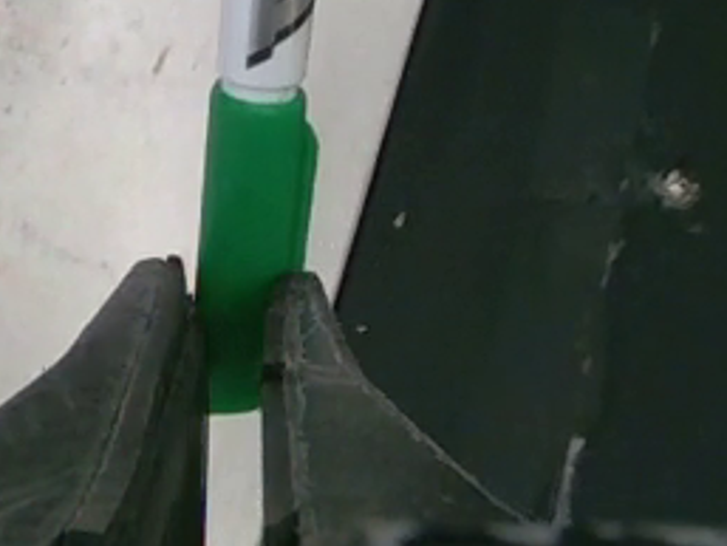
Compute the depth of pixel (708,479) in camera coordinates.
About 0.300 meters.

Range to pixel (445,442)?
0.282 meters.

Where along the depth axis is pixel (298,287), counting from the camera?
Depth: 0.131 meters.

